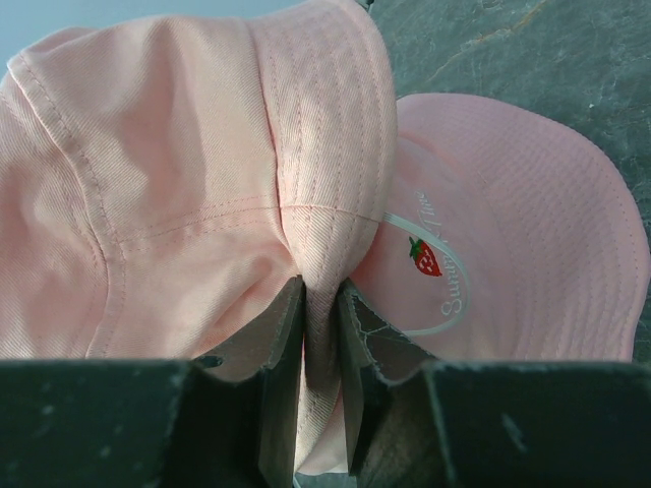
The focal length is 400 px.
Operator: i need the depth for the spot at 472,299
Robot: 164 millimetres
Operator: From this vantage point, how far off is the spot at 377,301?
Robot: 146 millimetres
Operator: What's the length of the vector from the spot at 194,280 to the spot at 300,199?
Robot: 55 millimetres
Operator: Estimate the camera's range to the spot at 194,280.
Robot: 153 millimetres
